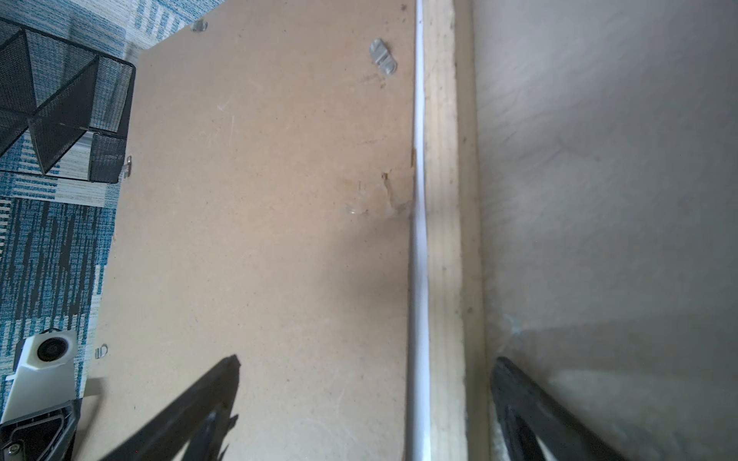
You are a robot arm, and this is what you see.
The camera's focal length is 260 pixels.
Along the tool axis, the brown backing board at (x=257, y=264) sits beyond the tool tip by 2.9 inches.
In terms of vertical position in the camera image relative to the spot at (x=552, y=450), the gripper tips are further up.
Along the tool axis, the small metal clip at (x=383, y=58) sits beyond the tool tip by 3.7 inches.
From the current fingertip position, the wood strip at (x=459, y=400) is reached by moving 1.3 inches right, 0.1 inches down and 0.3 inches back.
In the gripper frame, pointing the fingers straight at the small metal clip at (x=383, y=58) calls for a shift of 0.4 inches right and 4.0 inches up.
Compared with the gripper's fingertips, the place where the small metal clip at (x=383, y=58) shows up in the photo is higher.
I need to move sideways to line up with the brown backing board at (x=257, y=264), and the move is 2.6 inches left.
